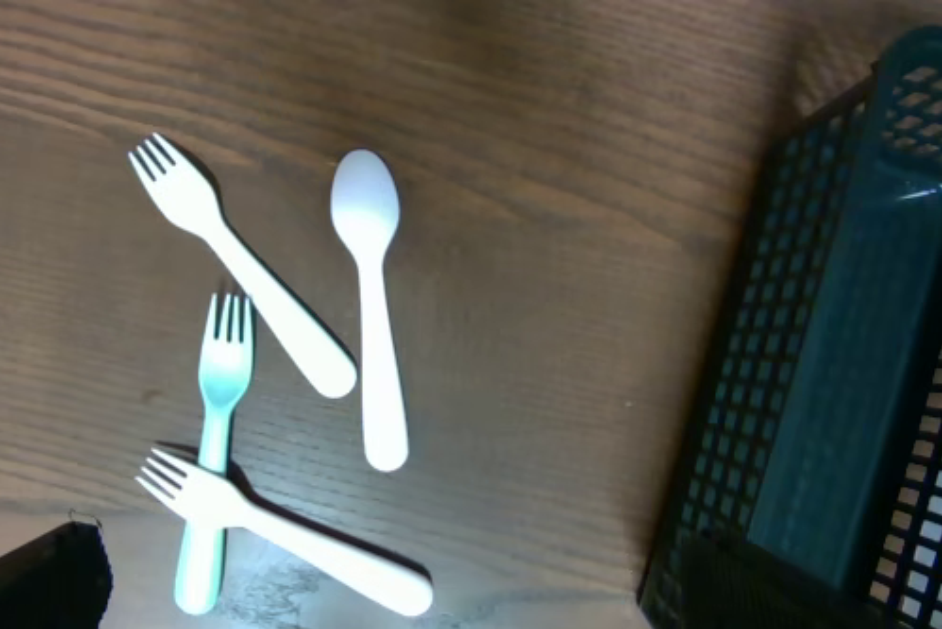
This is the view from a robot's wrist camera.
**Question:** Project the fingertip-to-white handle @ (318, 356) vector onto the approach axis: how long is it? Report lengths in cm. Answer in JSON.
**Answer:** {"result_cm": 20.1}

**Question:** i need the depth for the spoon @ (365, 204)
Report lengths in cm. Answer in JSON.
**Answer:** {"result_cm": 30.4}

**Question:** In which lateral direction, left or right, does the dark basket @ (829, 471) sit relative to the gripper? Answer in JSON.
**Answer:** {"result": "right"}

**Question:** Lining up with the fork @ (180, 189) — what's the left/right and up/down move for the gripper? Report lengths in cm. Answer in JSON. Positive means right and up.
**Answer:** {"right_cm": -10.0, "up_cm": 0.7}

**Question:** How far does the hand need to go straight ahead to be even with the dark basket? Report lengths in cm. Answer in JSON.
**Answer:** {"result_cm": 18.5}

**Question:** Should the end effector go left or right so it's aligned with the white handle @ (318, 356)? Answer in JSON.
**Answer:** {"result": "left"}

